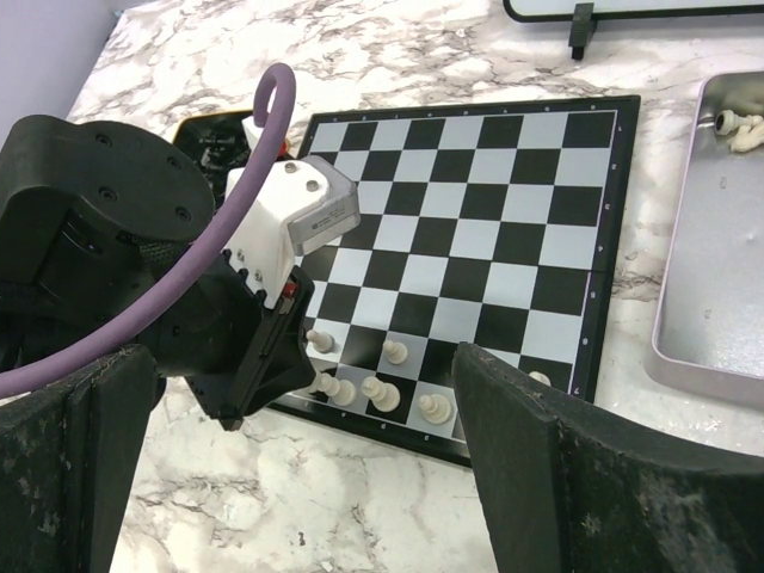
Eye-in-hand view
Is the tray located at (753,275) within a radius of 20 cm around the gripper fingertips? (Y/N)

N

